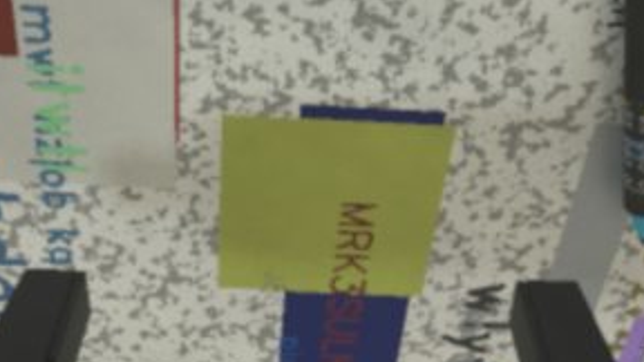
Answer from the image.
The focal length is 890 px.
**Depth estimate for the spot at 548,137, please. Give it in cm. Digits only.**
18.0

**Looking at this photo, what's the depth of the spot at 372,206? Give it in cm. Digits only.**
19.1

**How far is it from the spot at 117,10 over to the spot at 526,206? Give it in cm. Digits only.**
9.4

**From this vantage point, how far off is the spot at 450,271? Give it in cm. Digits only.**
20.4

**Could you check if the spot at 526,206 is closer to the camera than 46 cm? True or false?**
True

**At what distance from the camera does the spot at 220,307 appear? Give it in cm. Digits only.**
20.9

